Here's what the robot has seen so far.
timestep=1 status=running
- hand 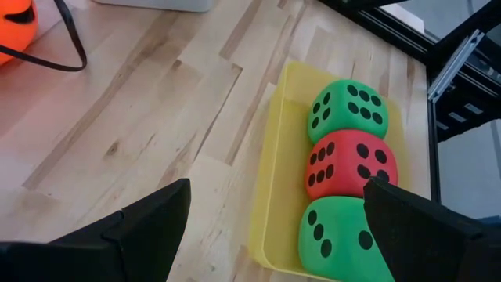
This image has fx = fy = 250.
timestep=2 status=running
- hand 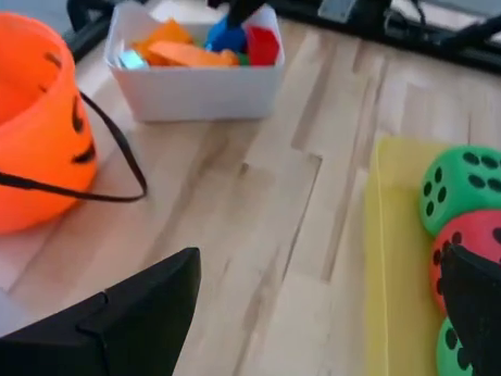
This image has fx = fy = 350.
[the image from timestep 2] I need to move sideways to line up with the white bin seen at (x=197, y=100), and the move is 12 centimetres to the left.
